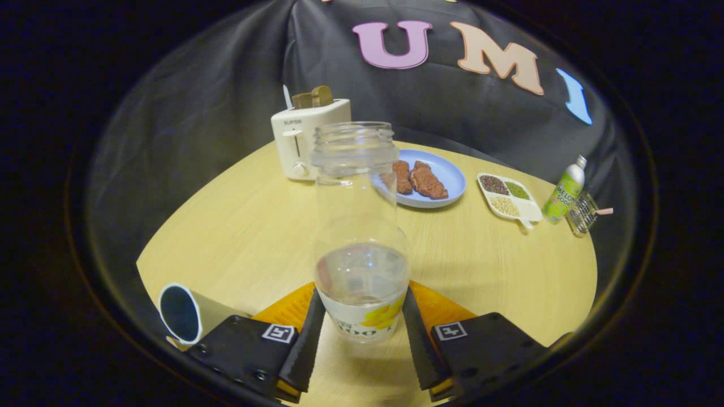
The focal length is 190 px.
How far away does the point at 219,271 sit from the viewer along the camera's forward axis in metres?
0.216

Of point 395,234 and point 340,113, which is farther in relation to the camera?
point 340,113

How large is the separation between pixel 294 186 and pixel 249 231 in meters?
0.151

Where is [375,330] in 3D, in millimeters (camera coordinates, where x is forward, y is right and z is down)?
(109, 8, 102)

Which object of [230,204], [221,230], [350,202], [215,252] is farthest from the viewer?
[230,204]

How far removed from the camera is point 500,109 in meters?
0.387

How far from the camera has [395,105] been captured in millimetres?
585

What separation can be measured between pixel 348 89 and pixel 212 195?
66.4 cm

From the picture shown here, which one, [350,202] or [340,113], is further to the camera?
[340,113]

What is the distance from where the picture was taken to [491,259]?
0.717ft

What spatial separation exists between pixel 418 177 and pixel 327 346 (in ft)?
1.120

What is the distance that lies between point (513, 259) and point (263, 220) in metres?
0.435

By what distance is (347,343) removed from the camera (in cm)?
15.2

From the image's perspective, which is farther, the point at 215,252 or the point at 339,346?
the point at 215,252

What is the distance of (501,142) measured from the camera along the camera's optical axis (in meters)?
0.478

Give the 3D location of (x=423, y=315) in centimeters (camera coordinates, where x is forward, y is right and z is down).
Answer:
(8.9, 3.4, 7.1)

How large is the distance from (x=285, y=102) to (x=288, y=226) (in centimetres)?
79.3

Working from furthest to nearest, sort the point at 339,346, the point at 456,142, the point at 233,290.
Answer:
the point at 456,142
the point at 233,290
the point at 339,346

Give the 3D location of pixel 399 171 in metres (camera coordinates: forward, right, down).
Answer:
(0.365, 0.069, -0.091)

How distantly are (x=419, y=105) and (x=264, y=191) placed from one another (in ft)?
1.942

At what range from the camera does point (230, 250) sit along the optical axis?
0.250 metres

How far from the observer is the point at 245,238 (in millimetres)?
272

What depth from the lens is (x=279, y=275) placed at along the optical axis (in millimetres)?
221
